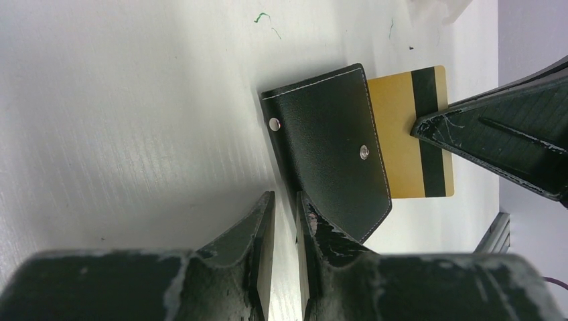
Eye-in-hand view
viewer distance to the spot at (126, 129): 10.4 cm.
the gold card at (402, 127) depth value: 18.4 cm.
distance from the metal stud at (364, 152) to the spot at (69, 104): 14.3 cm.
